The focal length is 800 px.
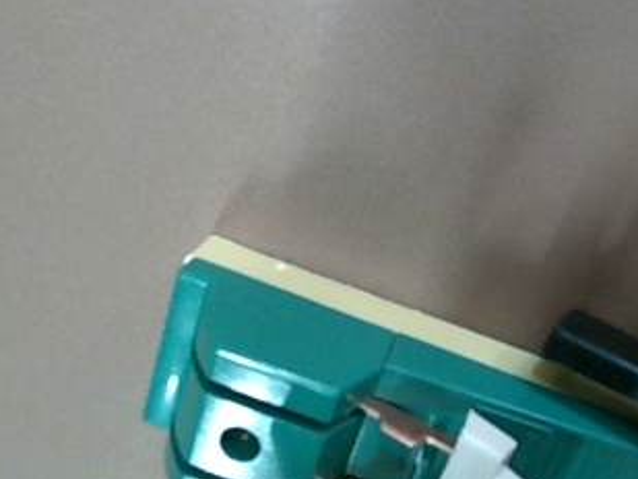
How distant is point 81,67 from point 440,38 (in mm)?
86

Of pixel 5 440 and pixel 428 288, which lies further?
pixel 5 440

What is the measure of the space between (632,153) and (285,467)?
10.2cm

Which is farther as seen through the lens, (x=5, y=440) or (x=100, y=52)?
(x=5, y=440)

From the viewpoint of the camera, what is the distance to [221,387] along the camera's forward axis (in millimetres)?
167

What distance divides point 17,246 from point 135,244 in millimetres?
33

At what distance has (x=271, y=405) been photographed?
0.542 ft

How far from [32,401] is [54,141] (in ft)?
0.247

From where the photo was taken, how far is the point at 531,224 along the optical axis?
184 mm

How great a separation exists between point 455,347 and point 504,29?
7.2 centimetres

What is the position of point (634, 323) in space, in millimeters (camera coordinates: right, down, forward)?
(76, 20, 185)

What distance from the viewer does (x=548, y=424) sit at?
16.8 centimetres

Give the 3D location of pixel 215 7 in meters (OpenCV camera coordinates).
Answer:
(-0.023, -0.053, 0.187)

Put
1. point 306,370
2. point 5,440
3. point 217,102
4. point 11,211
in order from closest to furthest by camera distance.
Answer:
point 306,370, point 217,102, point 11,211, point 5,440

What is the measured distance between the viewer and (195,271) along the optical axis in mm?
184

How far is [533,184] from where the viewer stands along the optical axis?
181 millimetres

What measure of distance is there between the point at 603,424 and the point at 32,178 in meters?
0.151

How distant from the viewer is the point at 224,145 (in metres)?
0.196

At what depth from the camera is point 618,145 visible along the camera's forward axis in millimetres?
174

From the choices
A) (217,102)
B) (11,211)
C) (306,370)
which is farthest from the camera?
(11,211)

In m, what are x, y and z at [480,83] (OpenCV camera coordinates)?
(0.036, -0.035, 0.177)

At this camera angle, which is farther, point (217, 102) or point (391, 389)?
point (217, 102)

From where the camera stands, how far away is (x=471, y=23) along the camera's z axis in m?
0.174
